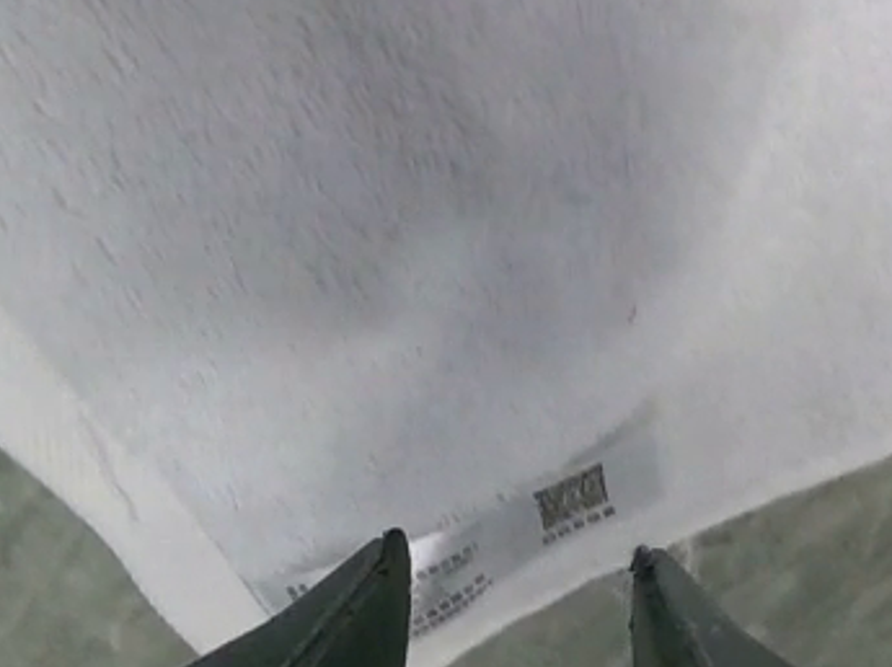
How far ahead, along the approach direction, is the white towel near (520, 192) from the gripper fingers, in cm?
~6.5 cm
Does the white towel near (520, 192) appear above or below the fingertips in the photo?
above
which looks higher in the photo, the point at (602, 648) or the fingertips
the fingertips
